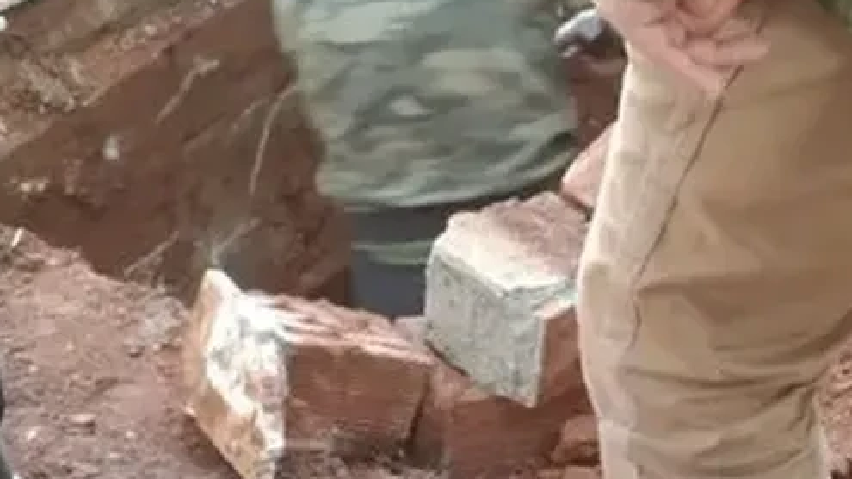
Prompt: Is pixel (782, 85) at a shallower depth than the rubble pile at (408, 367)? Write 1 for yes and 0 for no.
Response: 1

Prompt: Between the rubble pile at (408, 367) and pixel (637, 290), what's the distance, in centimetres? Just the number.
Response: 135.1

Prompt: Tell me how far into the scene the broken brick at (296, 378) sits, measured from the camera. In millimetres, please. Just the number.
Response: 4427

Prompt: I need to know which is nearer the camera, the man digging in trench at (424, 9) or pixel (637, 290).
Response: pixel (637, 290)

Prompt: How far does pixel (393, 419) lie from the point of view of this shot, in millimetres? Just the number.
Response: 4530

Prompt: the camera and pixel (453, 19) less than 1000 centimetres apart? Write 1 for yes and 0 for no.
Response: 1

